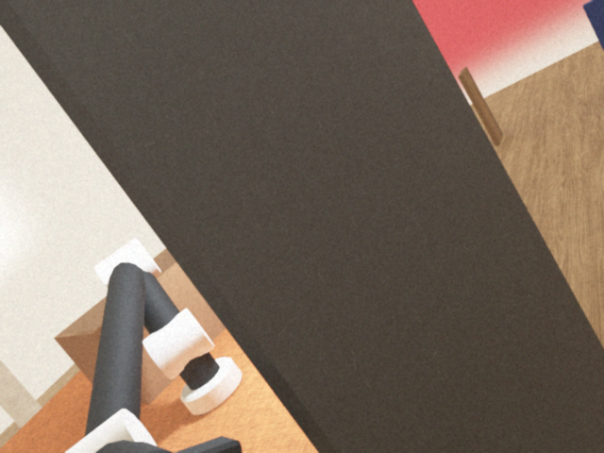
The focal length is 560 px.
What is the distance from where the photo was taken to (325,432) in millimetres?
468

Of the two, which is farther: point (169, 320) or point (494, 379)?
point (169, 320)

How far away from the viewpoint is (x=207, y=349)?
87.3cm

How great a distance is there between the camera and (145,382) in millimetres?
1044

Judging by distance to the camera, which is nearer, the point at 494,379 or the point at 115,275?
the point at 494,379

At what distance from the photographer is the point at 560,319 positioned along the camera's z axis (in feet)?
3.563

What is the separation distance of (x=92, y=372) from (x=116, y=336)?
1.635ft

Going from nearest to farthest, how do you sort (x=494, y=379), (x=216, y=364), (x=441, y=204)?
(x=494, y=379) < (x=441, y=204) < (x=216, y=364)

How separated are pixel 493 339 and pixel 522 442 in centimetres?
13.9

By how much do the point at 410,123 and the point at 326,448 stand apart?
52.3cm

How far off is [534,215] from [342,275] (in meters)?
2.354

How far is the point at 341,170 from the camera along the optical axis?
0.639 metres

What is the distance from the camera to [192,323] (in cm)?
85.8

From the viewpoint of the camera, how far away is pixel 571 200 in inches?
101.88

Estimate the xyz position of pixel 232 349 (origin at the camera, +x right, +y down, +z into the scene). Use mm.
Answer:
(-127, 226, 1038)

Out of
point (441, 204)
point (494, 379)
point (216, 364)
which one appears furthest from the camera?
point (216, 364)

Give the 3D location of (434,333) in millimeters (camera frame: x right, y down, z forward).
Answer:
(158, 128, 675)

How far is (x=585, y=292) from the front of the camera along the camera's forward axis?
1.959m

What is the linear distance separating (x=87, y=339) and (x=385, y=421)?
693 millimetres

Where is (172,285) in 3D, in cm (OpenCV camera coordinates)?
(-25.5, 11.6, 111.1)

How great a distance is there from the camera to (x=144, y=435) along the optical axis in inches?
23.89

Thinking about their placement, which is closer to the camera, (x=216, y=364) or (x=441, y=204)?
(x=441, y=204)

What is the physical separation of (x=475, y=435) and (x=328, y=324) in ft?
0.907
